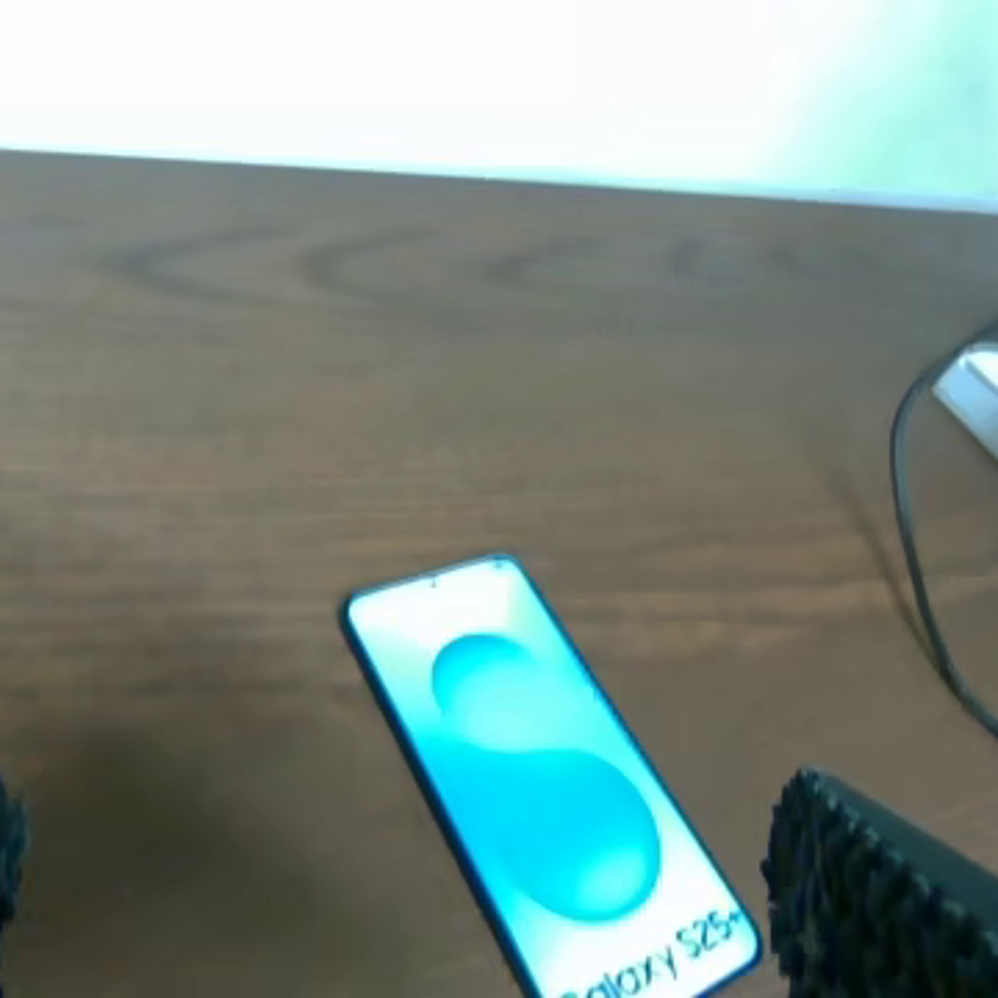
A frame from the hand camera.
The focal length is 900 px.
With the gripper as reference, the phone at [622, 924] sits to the right.
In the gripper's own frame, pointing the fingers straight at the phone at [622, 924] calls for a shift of 6.4 cm right and 15.3 cm down.
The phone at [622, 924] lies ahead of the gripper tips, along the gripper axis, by 10.9 cm.
